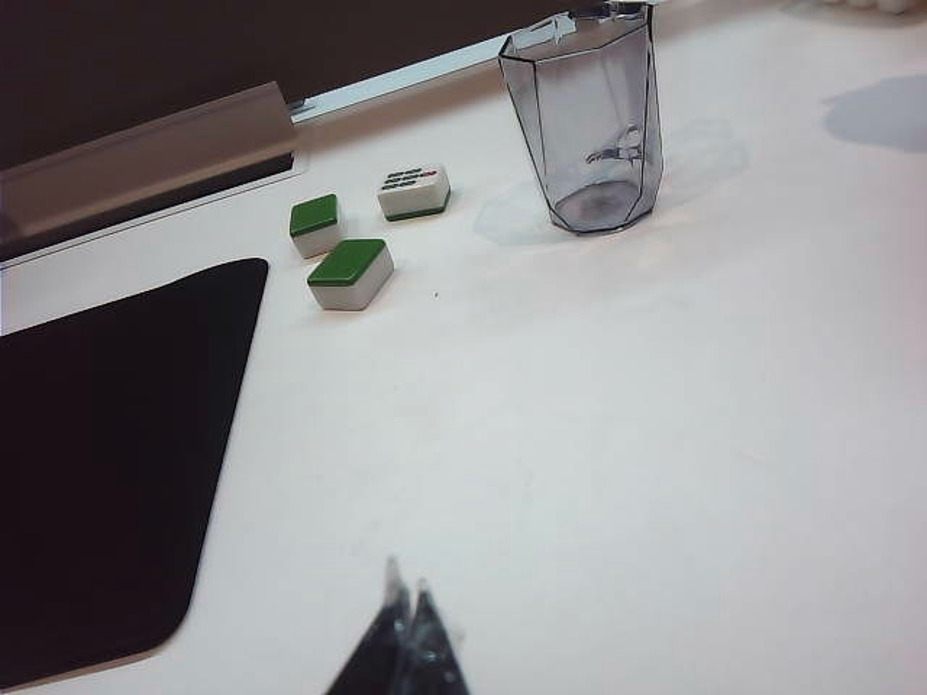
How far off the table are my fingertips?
around 11.3 centimeters
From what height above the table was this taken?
around 19.7 centimeters
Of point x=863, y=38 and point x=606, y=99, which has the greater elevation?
point x=606, y=99
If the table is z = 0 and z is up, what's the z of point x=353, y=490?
around 0.0 centimeters
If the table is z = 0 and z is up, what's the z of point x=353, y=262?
around 2.1 centimeters
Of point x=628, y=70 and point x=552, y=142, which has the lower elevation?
point x=552, y=142
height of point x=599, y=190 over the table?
around 2.5 centimeters
